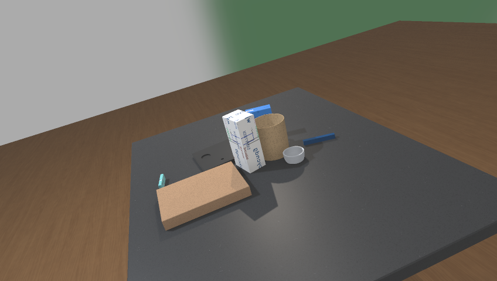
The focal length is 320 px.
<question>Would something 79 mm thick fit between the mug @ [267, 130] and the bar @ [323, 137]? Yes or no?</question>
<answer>no</answer>
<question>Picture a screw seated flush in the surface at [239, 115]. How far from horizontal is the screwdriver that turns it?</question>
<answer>90 deg</answer>
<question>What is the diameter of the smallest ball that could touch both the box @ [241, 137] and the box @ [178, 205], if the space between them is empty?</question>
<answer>17 mm</answer>
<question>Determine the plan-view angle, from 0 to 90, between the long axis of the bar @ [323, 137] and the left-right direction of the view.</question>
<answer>3 deg</answer>
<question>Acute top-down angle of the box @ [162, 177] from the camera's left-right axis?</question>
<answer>81 deg</answer>
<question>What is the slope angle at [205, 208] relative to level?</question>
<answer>90 deg</answer>
